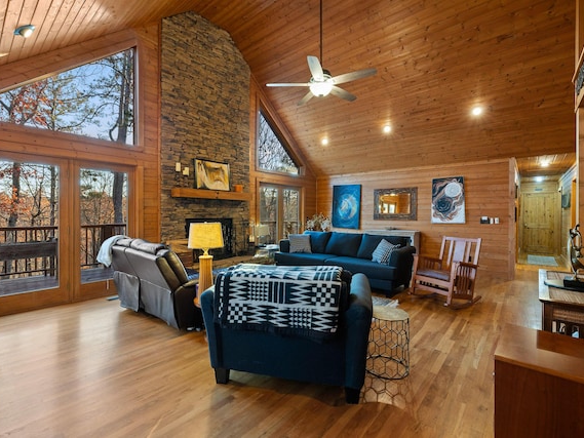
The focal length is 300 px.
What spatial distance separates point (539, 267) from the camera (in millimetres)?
7363

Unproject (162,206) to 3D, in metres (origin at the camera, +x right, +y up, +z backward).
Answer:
(-2.29, 0.22, -5.23)

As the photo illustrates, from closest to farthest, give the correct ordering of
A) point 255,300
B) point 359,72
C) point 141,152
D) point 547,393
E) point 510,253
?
1. point 547,393
2. point 255,300
3. point 359,72
4. point 141,152
5. point 510,253

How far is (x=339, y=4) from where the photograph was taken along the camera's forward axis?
15.8ft

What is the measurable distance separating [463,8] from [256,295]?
496cm

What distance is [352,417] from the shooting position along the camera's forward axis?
1.90m

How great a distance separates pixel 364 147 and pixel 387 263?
11.3 ft

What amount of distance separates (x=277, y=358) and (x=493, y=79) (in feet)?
17.9

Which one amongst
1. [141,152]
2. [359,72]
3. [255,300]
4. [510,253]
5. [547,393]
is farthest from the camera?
[510,253]

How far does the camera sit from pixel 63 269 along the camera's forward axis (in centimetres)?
410

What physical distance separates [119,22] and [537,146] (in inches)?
289

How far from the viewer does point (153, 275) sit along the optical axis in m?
3.23

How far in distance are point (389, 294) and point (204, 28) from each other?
19.8 feet

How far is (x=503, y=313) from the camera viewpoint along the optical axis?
3959mm

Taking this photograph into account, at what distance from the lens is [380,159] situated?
745cm

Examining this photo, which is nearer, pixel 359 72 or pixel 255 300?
pixel 255 300

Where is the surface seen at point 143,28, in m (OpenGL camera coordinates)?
(-2.48, 3.18, -4.92)

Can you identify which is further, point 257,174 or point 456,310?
point 257,174

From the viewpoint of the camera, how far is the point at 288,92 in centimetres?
679

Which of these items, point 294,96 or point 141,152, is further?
point 294,96

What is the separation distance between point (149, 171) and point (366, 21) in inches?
173

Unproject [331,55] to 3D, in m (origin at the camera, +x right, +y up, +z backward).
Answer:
(0.72, 3.07, -5.68)

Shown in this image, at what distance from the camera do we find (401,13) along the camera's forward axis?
4.65m
